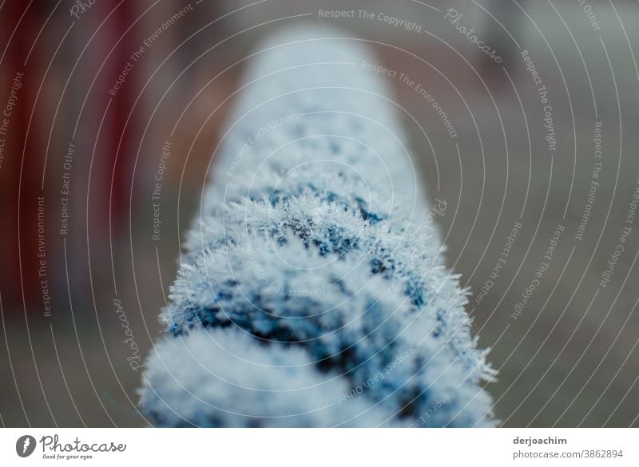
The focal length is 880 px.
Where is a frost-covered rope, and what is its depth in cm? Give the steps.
Pixel: (316, 265)
Edges: (303, 29), (319, 425)
Apparent size = sqrt((319 - 303)**2 + (425 - 29)**2) = 396 px
True size ~ 3.0 cm
Distance = focal length * true size / apparent size = 880 * 3.0 / 396 = 6.7 cm
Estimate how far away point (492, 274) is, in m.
0.067
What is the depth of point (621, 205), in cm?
6.8
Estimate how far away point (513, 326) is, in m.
0.068
